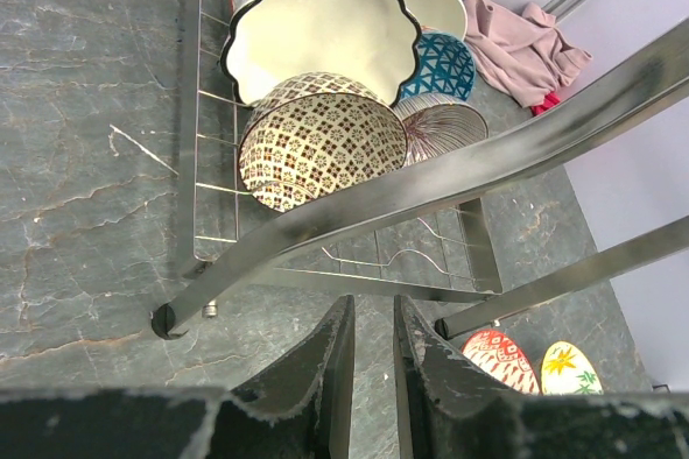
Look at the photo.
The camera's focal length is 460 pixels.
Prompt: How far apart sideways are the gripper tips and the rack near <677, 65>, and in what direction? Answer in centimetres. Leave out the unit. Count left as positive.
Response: -9.2

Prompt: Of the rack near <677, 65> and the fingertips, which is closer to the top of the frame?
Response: the rack near <677, 65>

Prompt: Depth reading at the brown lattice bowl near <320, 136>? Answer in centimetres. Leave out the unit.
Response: 30.0

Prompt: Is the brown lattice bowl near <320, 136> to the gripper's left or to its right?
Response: left

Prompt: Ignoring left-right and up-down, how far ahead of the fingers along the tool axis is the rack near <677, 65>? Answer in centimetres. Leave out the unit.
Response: 4.6

